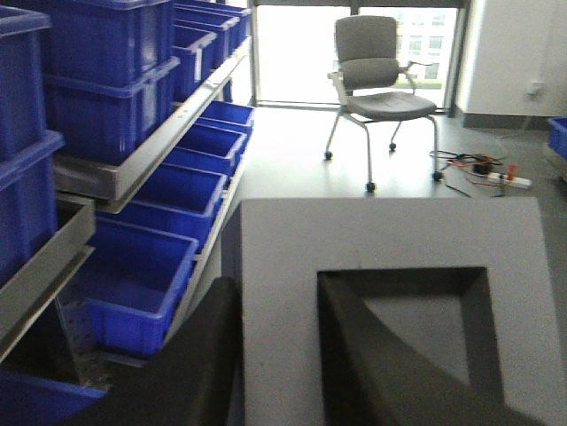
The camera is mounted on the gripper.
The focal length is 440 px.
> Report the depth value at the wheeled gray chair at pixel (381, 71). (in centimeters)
267.9 cm
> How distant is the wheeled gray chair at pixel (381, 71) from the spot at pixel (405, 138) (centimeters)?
72.0 cm
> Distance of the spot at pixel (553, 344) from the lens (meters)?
0.123 m
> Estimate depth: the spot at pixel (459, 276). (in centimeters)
13.3 cm
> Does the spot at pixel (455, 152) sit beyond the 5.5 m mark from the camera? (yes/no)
No
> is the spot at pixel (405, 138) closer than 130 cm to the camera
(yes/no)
No
